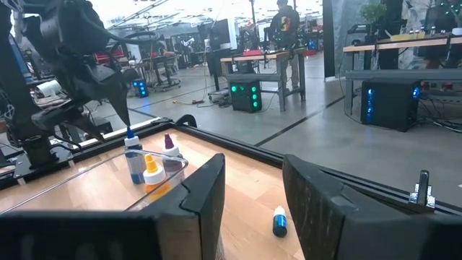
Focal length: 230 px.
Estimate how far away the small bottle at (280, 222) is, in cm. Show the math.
True span ≈ 4.4 cm
Opposite edges: (280, 206), (280, 237)
Apparent span = 237 - 206 = 31 px
Depth = focal length * true span / apparent span = 230 * 4.4 / 31 = 32.6 cm
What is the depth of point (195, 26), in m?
4.879
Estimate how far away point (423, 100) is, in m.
2.649
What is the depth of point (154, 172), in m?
0.312
